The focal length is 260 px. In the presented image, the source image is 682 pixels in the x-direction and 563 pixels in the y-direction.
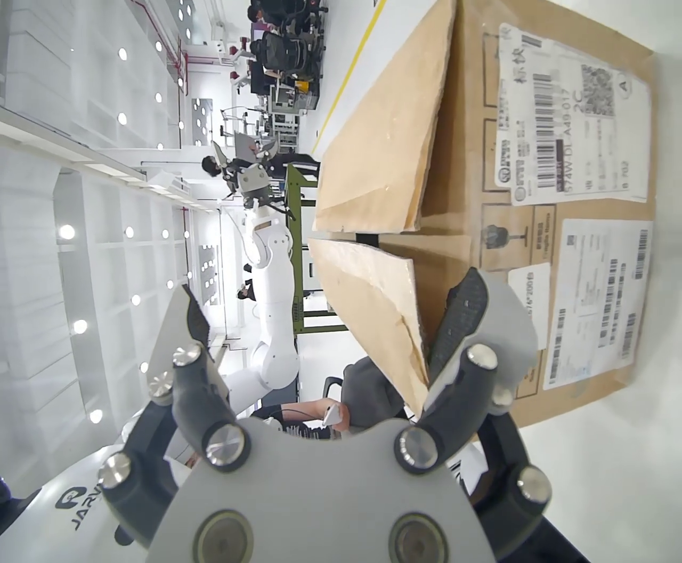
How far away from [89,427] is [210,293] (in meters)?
3.419

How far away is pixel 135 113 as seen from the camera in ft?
14.445

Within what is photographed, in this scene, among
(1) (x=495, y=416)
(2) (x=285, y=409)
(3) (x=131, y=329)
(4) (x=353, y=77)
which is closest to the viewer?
(1) (x=495, y=416)

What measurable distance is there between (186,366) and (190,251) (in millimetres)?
7140

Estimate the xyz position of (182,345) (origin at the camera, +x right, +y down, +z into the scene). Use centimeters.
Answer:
(-5.1, 2.6, 8.6)

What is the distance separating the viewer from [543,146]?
4.28 inches

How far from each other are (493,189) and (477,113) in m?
0.033

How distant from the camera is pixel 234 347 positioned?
6305mm

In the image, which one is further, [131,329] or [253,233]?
[131,329]

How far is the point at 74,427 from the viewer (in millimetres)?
3338

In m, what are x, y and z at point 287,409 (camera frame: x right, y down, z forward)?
(-0.174, 0.574, 1.032)

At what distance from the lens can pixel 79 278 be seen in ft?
11.767

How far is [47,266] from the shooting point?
3112mm

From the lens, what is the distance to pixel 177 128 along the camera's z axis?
562.8 cm

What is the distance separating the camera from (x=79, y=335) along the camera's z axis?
3655mm

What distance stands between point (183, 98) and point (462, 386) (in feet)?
24.667

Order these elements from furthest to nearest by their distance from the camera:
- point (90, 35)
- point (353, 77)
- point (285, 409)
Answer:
point (90, 35)
point (353, 77)
point (285, 409)

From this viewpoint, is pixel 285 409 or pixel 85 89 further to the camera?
pixel 85 89

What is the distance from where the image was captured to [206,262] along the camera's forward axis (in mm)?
6346

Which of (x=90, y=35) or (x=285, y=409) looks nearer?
(x=285, y=409)

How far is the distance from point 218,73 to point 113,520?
737.8cm

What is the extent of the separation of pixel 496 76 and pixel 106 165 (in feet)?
16.886

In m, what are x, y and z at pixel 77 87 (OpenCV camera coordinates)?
(-3.486, -2.528, 3.192)
